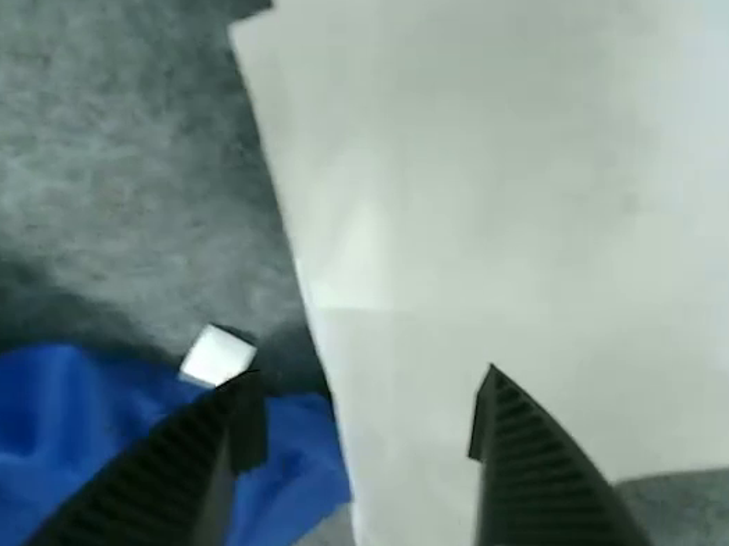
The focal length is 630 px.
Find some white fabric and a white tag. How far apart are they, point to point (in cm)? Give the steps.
White fabric: pixel (507, 141), depth ≈ 14.2 cm
White tag: pixel (219, 356), depth ≈ 15.8 cm
Difference in the image plane ≈ 8.4 cm
Depth difference = 15.8 - 14.2 = 1.6 cm
Distance = √(difference in the image plane² + depth difference²) = √(8.4² + 1.6²) = 8.6 cm
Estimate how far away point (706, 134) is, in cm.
14.3
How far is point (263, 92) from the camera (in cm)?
13.7
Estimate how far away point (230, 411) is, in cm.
11.6
